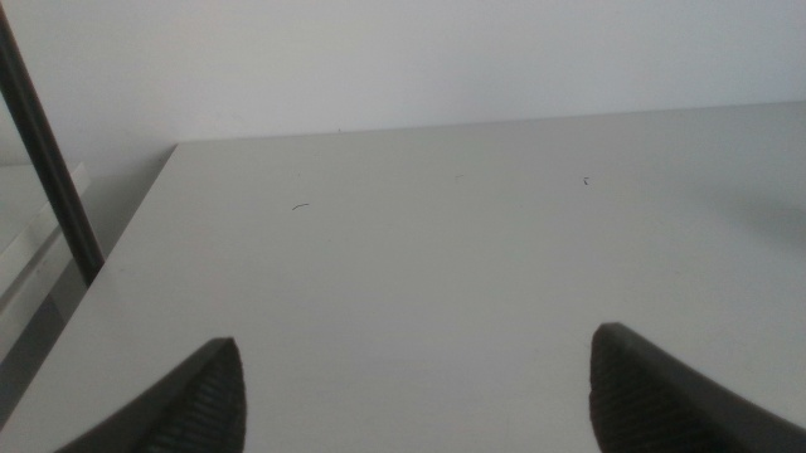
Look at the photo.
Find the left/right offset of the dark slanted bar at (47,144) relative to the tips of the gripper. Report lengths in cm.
In the left-right direction, the dark slanted bar at (47,144) is displaced from the claw by 25.1 centimeters left.

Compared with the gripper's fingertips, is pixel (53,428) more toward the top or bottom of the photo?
Pixel (53,428) is nearer the bottom of the photo than the gripper's fingertips.

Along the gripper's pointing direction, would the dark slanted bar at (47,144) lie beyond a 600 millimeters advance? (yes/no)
No.

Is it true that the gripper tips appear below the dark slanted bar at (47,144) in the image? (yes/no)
Yes.

